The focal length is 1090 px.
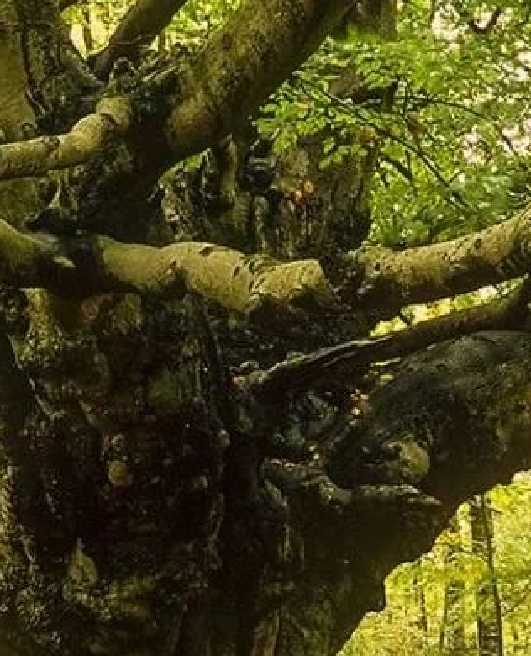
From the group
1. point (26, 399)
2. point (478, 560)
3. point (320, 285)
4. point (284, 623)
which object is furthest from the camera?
point (478, 560)

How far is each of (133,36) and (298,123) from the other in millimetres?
1035

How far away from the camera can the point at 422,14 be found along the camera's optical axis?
28.3ft

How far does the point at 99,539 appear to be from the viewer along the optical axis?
5.86 meters

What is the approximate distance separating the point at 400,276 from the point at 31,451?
246cm

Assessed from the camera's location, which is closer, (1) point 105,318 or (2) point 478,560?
(1) point 105,318

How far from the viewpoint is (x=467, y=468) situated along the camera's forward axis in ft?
23.6

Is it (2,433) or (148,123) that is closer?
(148,123)

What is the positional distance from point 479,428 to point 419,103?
2.20 m

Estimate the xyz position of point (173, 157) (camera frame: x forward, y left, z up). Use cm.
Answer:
(493, 41, 76)

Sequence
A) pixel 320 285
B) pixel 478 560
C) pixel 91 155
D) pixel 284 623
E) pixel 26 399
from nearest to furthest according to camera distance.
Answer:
pixel 320 285, pixel 91 155, pixel 26 399, pixel 284 623, pixel 478 560

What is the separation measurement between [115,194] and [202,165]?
202 cm

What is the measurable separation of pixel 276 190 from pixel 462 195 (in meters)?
1.93

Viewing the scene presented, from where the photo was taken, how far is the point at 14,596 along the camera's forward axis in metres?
6.16

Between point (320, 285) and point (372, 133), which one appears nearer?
point (320, 285)

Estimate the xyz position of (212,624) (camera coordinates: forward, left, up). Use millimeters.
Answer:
(6279, 312, -1745)

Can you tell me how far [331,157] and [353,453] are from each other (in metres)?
1.90

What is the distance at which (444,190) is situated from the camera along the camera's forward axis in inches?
244

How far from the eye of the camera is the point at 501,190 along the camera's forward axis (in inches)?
227

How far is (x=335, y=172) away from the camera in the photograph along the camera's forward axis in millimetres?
7837

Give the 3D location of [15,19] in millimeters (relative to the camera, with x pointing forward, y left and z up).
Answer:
(6079, 1370, 1682)

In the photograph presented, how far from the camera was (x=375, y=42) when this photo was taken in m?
5.82

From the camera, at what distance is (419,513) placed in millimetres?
6618
